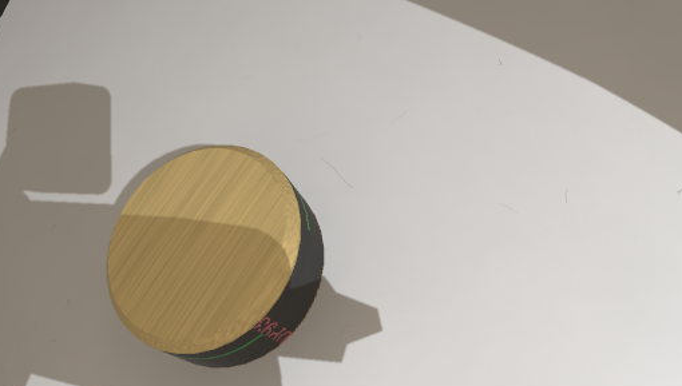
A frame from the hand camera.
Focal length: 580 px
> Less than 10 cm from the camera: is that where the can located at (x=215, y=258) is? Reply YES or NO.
NO
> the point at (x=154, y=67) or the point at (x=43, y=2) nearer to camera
point at (x=154, y=67)
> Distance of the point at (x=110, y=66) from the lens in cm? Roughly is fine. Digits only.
33
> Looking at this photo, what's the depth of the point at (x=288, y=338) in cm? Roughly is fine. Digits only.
22
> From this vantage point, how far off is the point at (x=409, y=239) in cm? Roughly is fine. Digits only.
22
